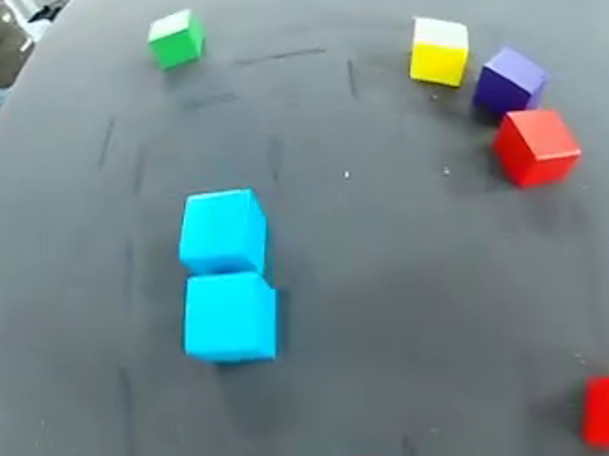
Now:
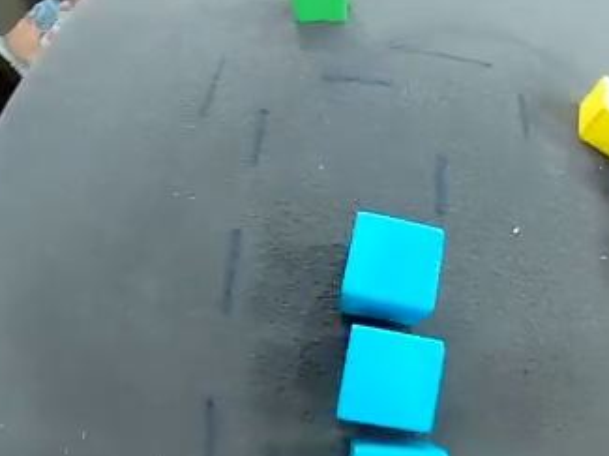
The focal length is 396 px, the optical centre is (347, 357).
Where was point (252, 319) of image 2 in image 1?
[146, 302]
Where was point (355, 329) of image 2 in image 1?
[190, 282]
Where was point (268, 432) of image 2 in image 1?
[167, 385]
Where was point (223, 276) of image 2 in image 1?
[124, 276]
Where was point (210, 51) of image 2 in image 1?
[104, 111]
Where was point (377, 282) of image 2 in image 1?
[204, 243]
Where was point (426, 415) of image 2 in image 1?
[255, 331]
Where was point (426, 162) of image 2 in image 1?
[264, 145]
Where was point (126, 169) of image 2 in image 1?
[54, 218]
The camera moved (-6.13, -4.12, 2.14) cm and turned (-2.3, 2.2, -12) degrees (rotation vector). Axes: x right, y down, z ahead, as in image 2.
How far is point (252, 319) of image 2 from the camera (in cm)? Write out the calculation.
Match in image 1: (146, 302)
Lens distortion: too large to triangulate
Depth by eye ≈ 15.1 cm
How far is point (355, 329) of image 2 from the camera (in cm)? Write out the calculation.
Match in image 1: (190, 282)
Lens distortion: too large to triangulate
Depth by eye ≈ 12.3 cm
